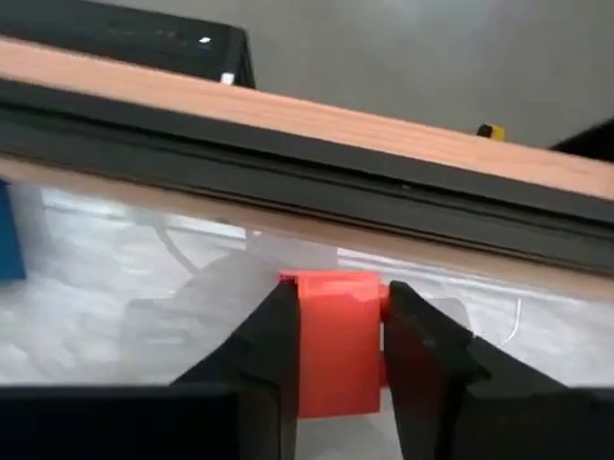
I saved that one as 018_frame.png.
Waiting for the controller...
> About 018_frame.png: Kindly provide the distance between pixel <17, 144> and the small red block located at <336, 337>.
10.1 centimetres
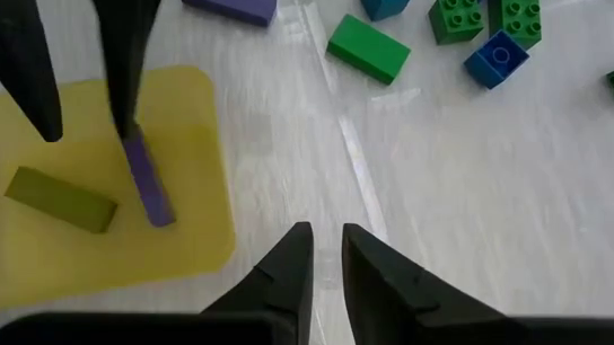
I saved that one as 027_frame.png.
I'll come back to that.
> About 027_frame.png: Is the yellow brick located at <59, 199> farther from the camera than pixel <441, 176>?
no
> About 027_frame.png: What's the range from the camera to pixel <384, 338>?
7.1 centimetres
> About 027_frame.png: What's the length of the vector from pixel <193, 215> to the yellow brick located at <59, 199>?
9.2 centimetres
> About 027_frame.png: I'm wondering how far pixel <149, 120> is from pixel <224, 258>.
12.3 centimetres
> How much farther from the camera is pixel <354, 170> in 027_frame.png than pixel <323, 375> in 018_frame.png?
20.0 centimetres
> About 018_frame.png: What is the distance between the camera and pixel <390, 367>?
9.4 centimetres
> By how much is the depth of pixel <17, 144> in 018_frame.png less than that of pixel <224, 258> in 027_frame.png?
15.7 centimetres
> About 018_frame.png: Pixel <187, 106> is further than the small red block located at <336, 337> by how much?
2.7 centimetres
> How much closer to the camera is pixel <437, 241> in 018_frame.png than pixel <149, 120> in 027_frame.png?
15.6 centimetres
